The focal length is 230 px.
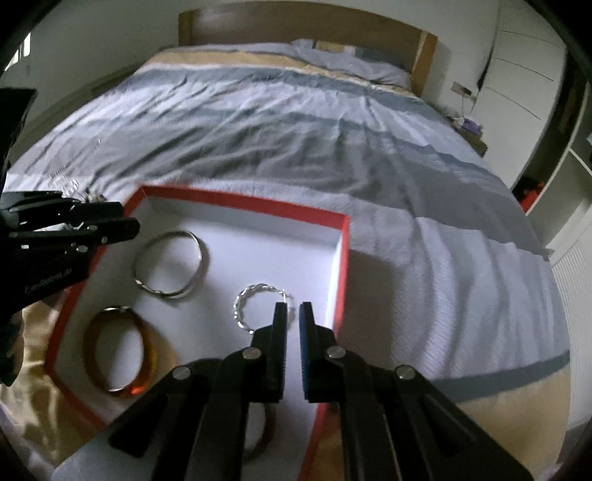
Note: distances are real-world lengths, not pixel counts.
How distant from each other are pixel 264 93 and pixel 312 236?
0.516 metres

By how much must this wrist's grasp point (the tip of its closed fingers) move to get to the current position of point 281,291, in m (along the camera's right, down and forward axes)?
(-0.009, -0.005, 0.041)

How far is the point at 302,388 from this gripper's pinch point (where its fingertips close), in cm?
5.5

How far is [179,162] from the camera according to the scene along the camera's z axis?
25.9cm

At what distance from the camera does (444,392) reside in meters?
0.116

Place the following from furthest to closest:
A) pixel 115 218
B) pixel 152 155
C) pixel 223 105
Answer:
pixel 223 105
pixel 152 155
pixel 115 218

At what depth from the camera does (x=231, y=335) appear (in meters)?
0.148

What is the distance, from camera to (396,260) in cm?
19.2

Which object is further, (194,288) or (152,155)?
(152,155)

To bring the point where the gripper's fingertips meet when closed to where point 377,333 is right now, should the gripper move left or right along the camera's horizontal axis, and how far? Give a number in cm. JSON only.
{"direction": "right", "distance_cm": 6.2}

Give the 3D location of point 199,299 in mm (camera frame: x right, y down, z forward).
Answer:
(-71, 39, 162)

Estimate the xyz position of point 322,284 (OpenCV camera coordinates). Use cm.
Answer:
(2.3, 2.8, 17.5)

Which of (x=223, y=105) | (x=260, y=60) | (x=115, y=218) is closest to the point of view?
(x=115, y=218)

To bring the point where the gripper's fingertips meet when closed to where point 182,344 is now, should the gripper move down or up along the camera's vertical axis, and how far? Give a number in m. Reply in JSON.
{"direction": "down", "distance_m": 0.032}

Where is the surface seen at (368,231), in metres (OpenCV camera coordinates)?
(0.073, -0.017, 0.209)

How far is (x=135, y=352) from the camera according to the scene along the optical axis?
0.425 feet

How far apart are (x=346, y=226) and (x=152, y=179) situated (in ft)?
0.784

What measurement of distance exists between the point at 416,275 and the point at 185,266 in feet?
0.667

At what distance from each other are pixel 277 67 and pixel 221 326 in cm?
109.6

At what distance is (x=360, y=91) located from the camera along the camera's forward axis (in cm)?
65.2

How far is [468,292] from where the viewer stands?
6.80 inches

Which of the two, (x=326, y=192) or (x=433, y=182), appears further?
(x=433, y=182)

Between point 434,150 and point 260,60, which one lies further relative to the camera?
point 260,60

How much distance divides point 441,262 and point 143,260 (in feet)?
0.944

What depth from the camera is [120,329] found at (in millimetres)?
136

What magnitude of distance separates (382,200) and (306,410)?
0.726ft

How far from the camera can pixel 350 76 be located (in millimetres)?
907
